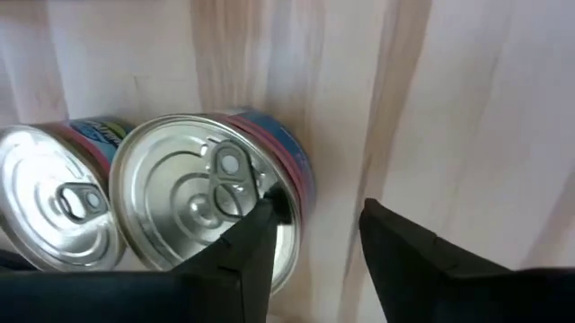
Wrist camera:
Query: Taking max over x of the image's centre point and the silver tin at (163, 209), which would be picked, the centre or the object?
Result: The centre
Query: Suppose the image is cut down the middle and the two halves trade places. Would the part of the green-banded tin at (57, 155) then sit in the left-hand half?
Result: No
